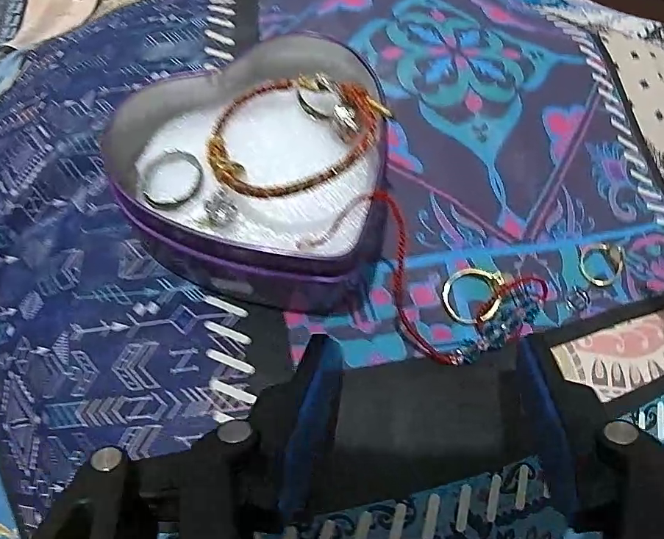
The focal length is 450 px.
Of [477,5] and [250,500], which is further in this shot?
[477,5]

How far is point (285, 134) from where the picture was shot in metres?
0.150

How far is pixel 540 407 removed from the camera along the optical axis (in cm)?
8.7

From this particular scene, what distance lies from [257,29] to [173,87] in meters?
0.068

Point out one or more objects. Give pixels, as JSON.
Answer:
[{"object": "gold rings", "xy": [470, 294]}]

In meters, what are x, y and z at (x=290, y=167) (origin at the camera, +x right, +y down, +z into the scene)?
(-0.014, -0.032, 0.142)

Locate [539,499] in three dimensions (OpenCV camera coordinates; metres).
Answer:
(0.058, 0.072, 0.114)

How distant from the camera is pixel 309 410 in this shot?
0.299 ft

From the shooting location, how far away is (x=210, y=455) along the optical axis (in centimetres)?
7.5

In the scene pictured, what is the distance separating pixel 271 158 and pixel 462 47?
0.393 ft

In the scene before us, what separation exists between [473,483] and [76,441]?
122 millimetres

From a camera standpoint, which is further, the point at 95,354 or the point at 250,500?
the point at 95,354

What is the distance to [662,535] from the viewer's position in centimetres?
4.3

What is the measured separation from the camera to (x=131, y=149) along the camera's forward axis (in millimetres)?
144

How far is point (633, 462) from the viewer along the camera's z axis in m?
0.058

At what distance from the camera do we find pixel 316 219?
0.423 ft

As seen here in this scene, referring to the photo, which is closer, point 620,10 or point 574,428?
point 574,428

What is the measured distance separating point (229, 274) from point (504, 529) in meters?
0.110
